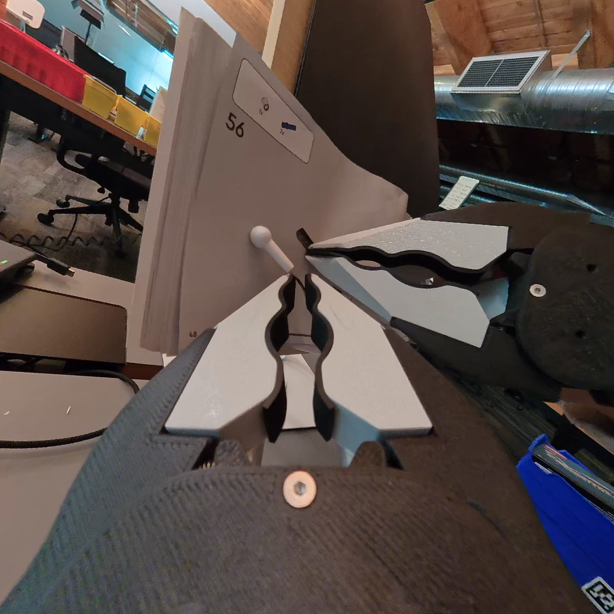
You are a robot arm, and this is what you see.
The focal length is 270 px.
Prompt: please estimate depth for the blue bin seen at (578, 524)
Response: 34.5 centimetres

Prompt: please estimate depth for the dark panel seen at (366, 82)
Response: 20.0 centimetres

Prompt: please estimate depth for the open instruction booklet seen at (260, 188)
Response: 13.4 centimetres

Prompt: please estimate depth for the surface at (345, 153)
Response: 18.4 centimetres

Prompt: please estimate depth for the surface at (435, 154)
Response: 33.3 centimetres

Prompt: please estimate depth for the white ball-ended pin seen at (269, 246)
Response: 13.6 centimetres

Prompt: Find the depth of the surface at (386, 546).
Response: 4.5 centimetres

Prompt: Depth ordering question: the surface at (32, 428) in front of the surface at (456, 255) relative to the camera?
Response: No

